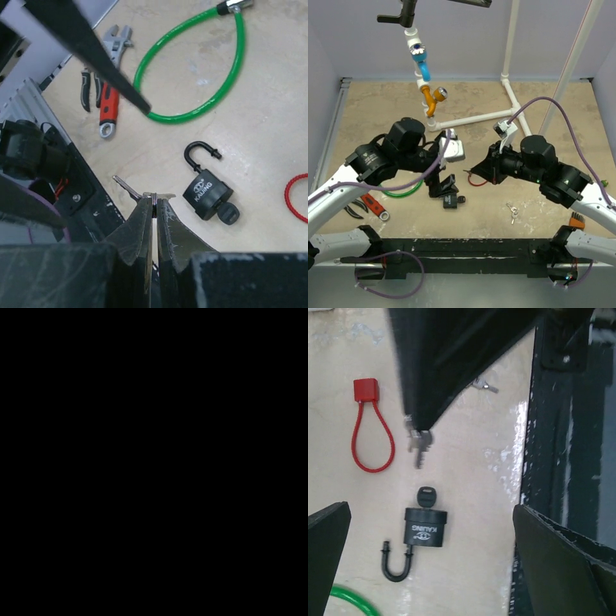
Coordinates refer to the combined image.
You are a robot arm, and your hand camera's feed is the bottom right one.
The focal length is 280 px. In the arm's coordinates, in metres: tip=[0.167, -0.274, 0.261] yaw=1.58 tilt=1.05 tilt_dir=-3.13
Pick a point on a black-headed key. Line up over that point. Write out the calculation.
Black-headed key: at (426, 495)
Spot straight below the gripper: (436, 516)
Offset right in the picture ≈ -0.015 m
Offset up in the picture ≈ 0.028 m
Picture right, in the arm's axes = (cos(yaw), sin(yaw)) = (cos(1.58), sin(1.58)) = (-0.009, 1.000)
Picture up, in the arm's axes = (-sin(yaw), cos(yaw)) = (-1.000, -0.009)
Move = offset right * picture right + offset up * picture up = -0.015 * (-0.009, 1.000) + 0.028 * (-1.000, -0.009) = (-0.028, -0.015) m
Target = tip + move = (0.167, -0.274) + (-0.028, -0.015) = (0.139, -0.289) m
Length of the move = sqrt((-0.028)^2 + (-0.015)^2) = 0.032 m
Lined up to begin with (within 0.02 m)? 0.032 >= 0.02, so no
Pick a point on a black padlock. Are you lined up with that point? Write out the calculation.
Black padlock: at (426, 527)
Spot straight below the gripper: (436, 516)
Offset right in the picture ≈ -0.014 m
Offset up in the picture ≈ -0.013 m
Picture right, in the arm's axes = (cos(yaw), sin(yaw)) = (cos(1.58), sin(1.58)) = (-0.009, 1.000)
Picture up, in the arm's axes = (-sin(yaw), cos(yaw)) = (-1.000, -0.009)
Move = offset right * picture right + offset up * picture up = -0.014 * (-0.009, 1.000) + (-0.013) * (-1.000, -0.009) = (0.013, -0.014) m
Target = tip + move = (0.167, -0.274) + (0.013, -0.014) = (0.180, -0.288) m
Length of the move = sqrt(0.013^2 + (-0.014)^2) = 0.019 m
Lined up (within 0.02 m)? 0.019 < 0.02, so yes
